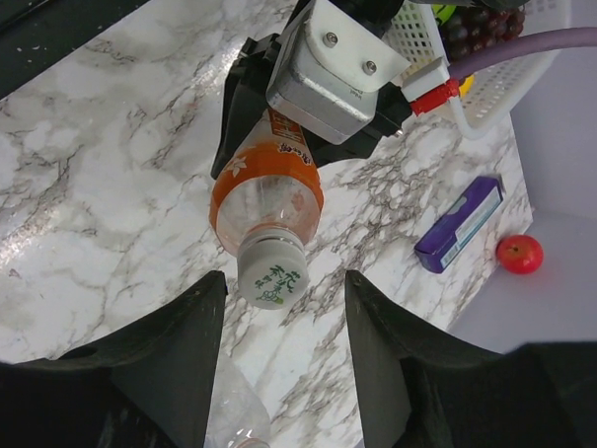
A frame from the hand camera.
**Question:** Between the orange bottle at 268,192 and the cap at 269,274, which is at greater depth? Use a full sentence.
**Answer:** Looking at the orange bottle at 268,192 and the cap at 269,274, the one further back is the orange bottle.

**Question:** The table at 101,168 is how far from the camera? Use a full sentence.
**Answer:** The table at 101,168 sits 354 mm from the camera.

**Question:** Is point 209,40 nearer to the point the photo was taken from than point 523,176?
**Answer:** Yep.

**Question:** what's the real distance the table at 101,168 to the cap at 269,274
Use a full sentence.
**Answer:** The estimated distance from the cap at 269,274 to the table at 101,168 is 270 mm.

